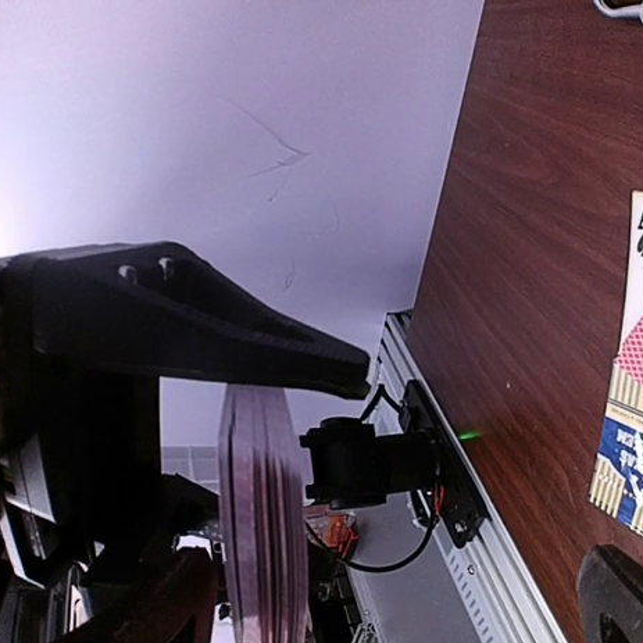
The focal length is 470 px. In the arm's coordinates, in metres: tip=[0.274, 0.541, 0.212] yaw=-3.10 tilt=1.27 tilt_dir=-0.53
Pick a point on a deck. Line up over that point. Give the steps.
Deck: at (261, 528)
Spot straight below the gripper: (397, 582)
Error right in the image ≈ 0.011 m, after correcting for the viewing angle (in raw pixels, the point is left of the landing spot)
Error up in the image ≈ 0.018 m
Image right, in the arm's axes = (cos(yaw), sin(yaw)) = (cos(-3.10), sin(-3.10)) = (-0.999, -0.042)
Image up, in the arm's axes = (-sin(yaw), cos(yaw)) = (0.042, -0.999)
Move = error right * image right + error up * image up = 0.011 * (-0.999, -0.042) + 0.018 * (0.042, -0.999) = (-0.010, -0.018) m
Goal = tip + move = (0.274, 0.541) + (-0.010, -0.018) = (0.264, 0.523) m
Length of the move = sqrt((-0.010)^2 + (-0.018)^2) = 0.021 m
Lined up already (within 0.02 m)? 0.021 >= 0.02, so no
